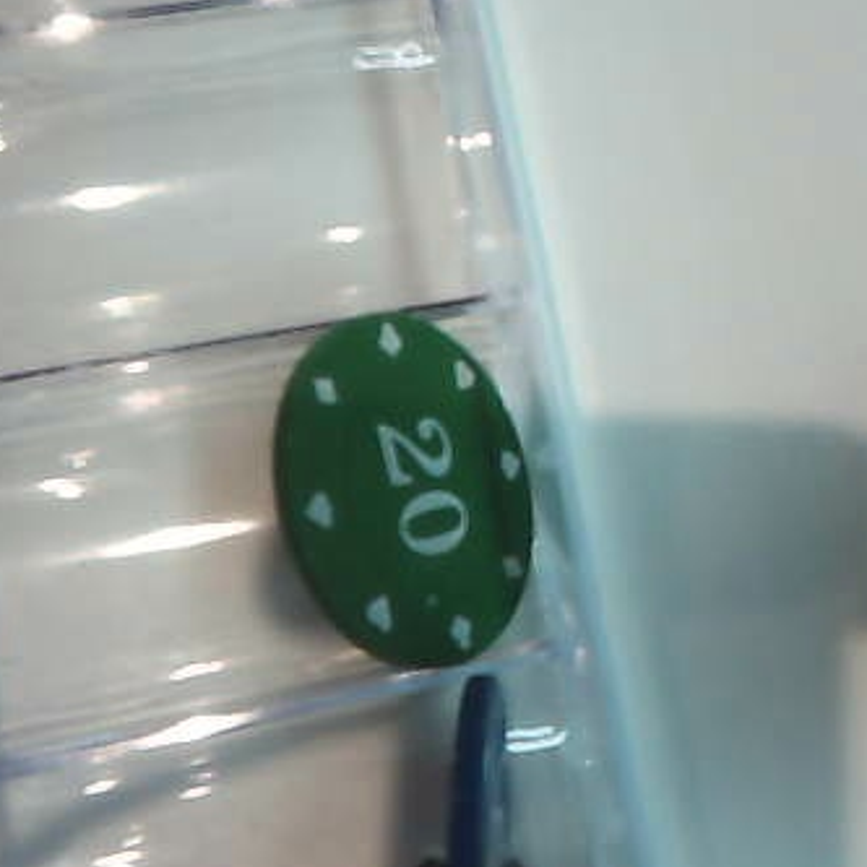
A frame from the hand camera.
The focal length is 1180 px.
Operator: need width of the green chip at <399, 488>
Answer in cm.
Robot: 3 centimetres.
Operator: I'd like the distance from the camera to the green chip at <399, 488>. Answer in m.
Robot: 0.13 metres.
